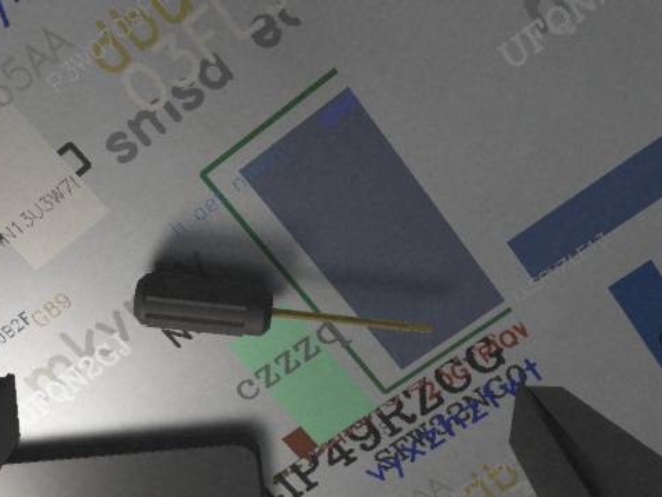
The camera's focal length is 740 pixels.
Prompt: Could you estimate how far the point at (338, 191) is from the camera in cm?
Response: 28.5 cm

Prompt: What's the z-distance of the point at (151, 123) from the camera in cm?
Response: 27.0 cm

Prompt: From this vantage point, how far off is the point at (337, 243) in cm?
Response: 29.2 cm

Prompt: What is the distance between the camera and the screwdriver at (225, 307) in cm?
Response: 27.6 cm

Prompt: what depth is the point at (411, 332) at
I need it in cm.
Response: 30.8 cm

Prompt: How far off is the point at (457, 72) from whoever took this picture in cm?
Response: 27.2 cm

